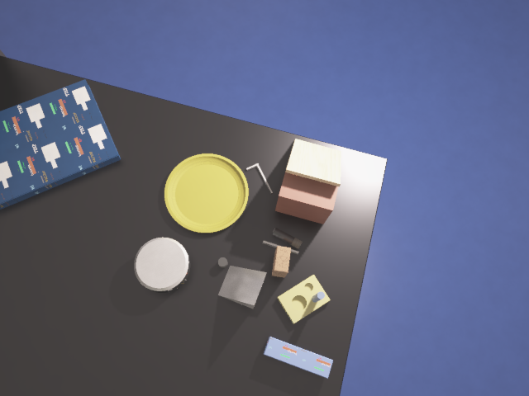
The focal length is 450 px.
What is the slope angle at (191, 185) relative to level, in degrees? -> around 0 degrees
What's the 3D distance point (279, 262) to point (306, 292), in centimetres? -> around 7.5 cm
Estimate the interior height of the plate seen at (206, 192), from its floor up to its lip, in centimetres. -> around 0.8 cm
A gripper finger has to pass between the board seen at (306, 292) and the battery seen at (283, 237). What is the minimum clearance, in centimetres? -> around 4.9 cm
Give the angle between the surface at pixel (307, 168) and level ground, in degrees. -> around 44 degrees
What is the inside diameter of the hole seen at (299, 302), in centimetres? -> around 2.4 cm
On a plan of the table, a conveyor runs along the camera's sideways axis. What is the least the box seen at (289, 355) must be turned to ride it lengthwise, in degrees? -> around 20 degrees
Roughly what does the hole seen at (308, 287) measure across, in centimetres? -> around 1.4 cm
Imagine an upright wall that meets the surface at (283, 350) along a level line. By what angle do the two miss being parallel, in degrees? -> around 90 degrees
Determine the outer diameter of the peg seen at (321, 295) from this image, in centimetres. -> around 1.1 cm
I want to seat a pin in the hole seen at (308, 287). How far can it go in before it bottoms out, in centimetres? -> around 0.5 cm
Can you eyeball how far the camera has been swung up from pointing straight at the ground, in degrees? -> around 18 degrees
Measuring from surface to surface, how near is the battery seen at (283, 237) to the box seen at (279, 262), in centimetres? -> around 1.6 cm
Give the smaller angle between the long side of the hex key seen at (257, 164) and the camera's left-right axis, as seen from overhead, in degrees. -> around 64 degrees
